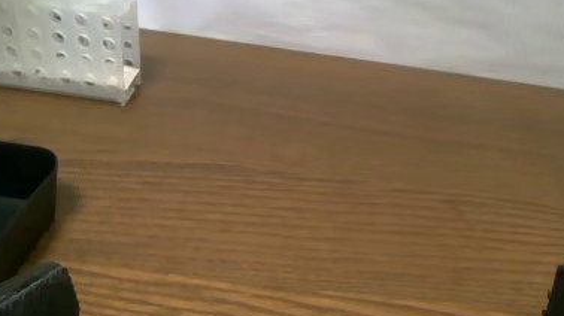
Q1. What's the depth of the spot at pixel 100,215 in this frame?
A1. It's roughly 35 centimetres from the lens.

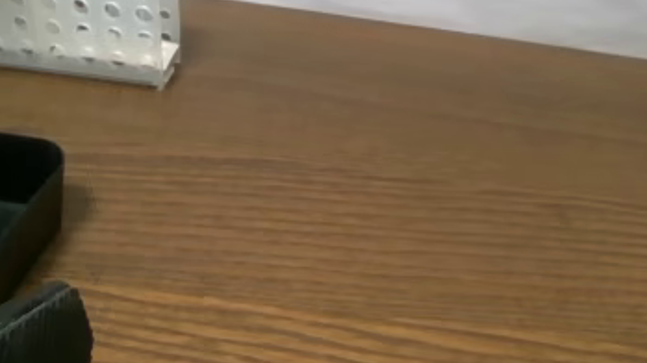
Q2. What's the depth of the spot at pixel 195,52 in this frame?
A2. It's roughly 52 centimetres from the lens.

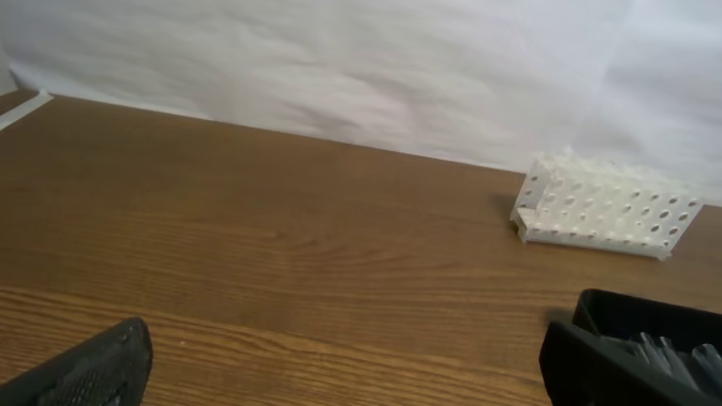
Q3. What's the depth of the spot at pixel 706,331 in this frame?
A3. It's roughly 35 centimetres from the lens.

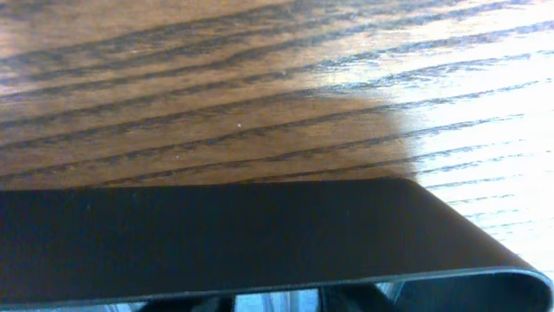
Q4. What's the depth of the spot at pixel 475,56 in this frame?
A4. It's roughly 8 centimetres from the lens.

